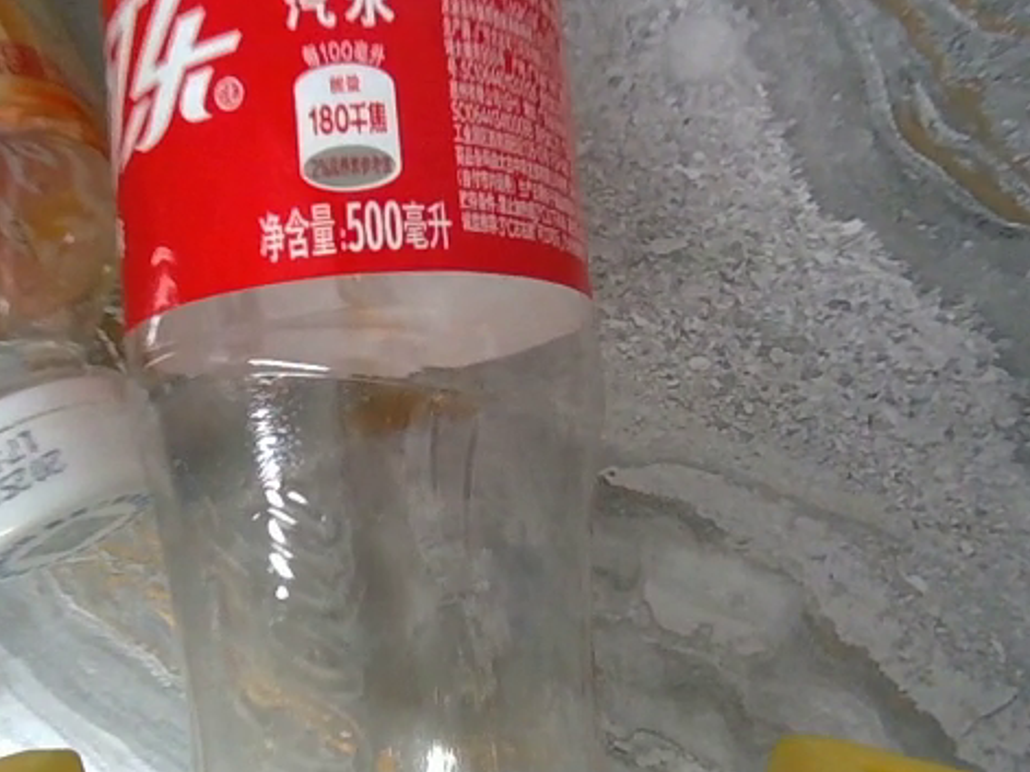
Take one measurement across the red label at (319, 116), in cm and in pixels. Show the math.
Real span ≈ 5.3 cm
Edges: (113, 132), (564, 98)
Span in the image = sqrt((564 - 113)^2 + (132 - 98)^2) = 452 px
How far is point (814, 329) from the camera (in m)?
0.138
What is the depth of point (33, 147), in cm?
11.1
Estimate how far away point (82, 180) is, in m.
0.119
